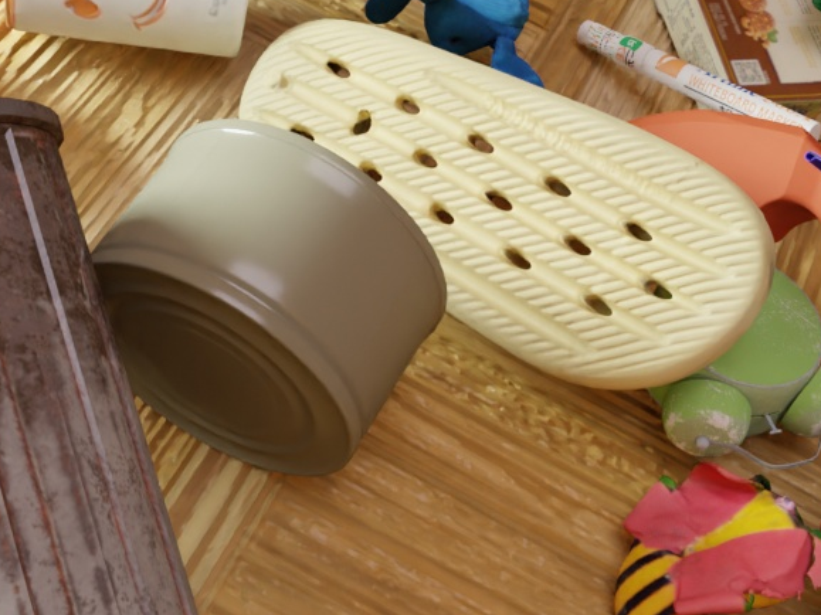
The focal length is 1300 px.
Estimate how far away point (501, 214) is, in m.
0.56
